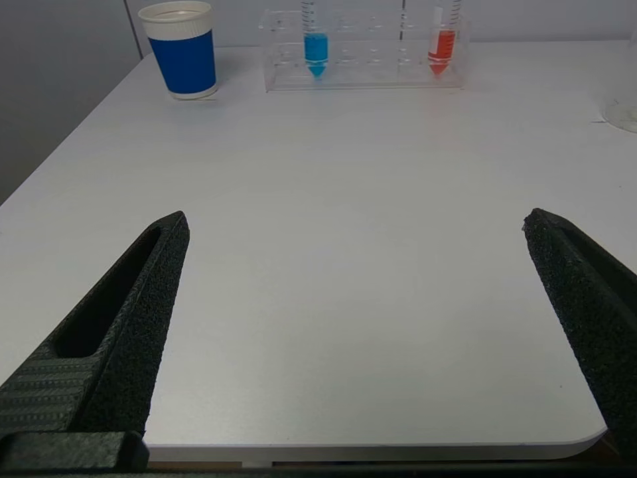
### How far away from the viewer does the spot at (195, 78) sit, in inches? Number only.
19.3

### How far away from the viewer does the spot at (316, 304) sit, in inches? Number only.
10.6

### How far away from the viewer does the spot at (480, 254) sit, in inches? Number only.
11.6

### How far away from the viewer does the spot at (162, 421) sit, in inches? Number only.
8.6

